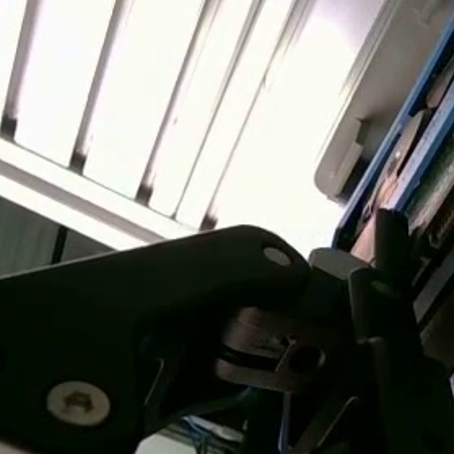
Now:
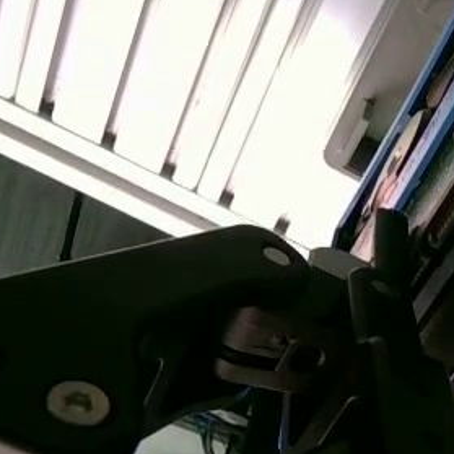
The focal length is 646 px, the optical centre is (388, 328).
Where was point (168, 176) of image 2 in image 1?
[144, 201]
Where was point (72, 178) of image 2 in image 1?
[38, 203]
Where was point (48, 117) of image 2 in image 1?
[9, 138]
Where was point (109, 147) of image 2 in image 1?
[78, 170]
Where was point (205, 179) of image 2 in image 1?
[185, 204]
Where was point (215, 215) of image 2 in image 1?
hidden
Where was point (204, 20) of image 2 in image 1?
[180, 31]
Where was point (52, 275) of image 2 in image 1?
on the gripper
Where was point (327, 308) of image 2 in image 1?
on the gripper
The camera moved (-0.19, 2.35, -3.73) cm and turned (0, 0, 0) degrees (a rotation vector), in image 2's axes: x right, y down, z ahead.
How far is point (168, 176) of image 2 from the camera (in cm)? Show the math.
In image 1: (144, 201)
Lens distortion: small
With the camera's turn undone = (144, 201) rotated by (0, 0, 0) degrees = (144, 201)
Shift in y = 201 - 176 = 25 px
Pixels from centre = 201 - 328 = -127 px
Depth = (focal length · move down - pixels from centre · move ahead) / shift = (646 · 2.35 - (-127) · (-3.73)) / 25 = (1518.1 - 473.71) / 25 = 1044.39 / 25 = 41.8 cm
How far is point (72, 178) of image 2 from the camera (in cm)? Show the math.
In image 1: (38, 203)
Lens distortion: small
With the camera's turn undone = (38, 203) rotated by (0, 0, 0) degrees = (38, 203)
Shift in x = 38 - 72 = -34 px
Pixels from centre = 38 - 388 = -350 px
Depth = (focal length · move right - pixels from centre · move ahead) / shift = (646 · (-0.19) - (-350) · (-3.73)) / (-34) = (-122.74 - 1305.5) / (-34) = -1428.24 / (-34) = 42.0 cm
